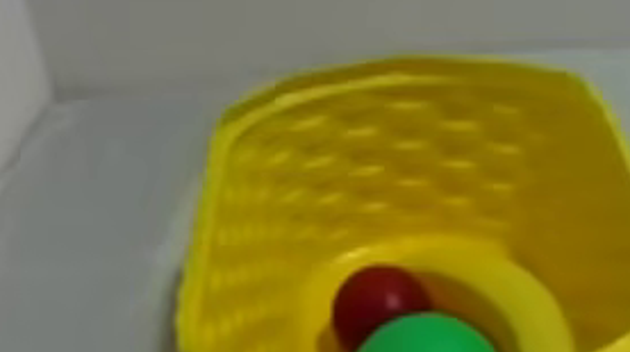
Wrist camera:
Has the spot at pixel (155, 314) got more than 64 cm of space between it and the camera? No
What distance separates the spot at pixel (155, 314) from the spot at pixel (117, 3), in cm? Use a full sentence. The spot at pixel (117, 3) lies at a distance from the spot at pixel (155, 314) of about 33.3 cm.
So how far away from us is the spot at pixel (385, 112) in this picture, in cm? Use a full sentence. Along the camera's viewing axis, the spot at pixel (385, 112) is 46.9 cm out.
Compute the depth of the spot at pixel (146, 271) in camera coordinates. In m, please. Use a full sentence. The spot at pixel (146, 271) has a depth from the camera of 0.542 m.
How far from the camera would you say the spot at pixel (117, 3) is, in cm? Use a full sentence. The spot at pixel (117, 3) has a depth from the camera of 73.5 cm.
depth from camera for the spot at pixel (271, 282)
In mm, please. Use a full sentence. From the viewpoint of this photo, the spot at pixel (271, 282) is 450 mm away.
